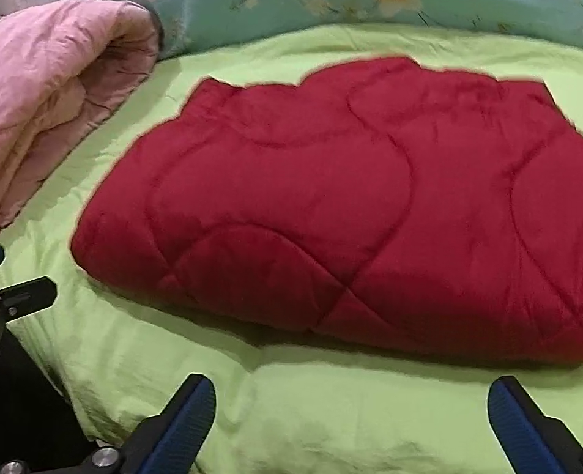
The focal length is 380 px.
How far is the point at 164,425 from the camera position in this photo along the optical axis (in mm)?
90

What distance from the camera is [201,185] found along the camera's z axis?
271 millimetres

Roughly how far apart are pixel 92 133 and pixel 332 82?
60.5 cm

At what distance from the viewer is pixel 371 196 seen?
0.225 m

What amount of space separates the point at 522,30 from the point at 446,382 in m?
0.639

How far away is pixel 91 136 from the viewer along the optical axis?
71.3cm

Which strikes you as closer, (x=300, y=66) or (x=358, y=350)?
(x=358, y=350)

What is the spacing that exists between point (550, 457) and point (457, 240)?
147 millimetres

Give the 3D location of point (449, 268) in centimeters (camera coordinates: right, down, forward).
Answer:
(8.5, 1.6, 19.2)

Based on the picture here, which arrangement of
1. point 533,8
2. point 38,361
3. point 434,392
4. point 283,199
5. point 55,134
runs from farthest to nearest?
1. point 55,134
2. point 533,8
3. point 38,361
4. point 283,199
5. point 434,392

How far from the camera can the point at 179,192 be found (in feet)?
0.902

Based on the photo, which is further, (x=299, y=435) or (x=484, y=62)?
(x=484, y=62)

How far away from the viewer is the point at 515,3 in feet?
1.571

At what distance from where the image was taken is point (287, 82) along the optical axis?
609 millimetres

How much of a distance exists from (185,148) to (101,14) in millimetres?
575

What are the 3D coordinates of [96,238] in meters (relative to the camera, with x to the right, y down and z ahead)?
(-0.177, -0.002, 0.310)

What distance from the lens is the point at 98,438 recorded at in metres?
0.298

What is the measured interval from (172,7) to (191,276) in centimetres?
72.9

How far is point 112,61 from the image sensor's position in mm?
749

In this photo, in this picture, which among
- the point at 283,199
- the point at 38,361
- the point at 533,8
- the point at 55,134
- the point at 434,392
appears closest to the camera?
the point at 434,392

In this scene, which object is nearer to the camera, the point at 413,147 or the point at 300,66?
the point at 413,147

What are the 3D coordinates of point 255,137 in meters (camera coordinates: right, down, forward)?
(-0.030, -0.079, 0.291)
